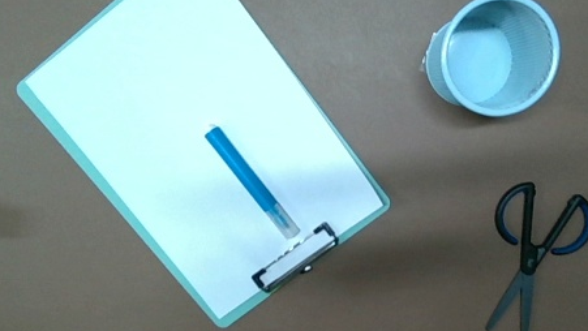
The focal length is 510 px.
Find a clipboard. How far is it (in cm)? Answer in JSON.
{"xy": [175, 63], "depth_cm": 47.1}
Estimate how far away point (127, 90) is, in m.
0.48
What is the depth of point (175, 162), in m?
0.49
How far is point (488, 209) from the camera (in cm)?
49.9
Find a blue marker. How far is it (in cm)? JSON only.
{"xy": [215, 136], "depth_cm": 47.2}
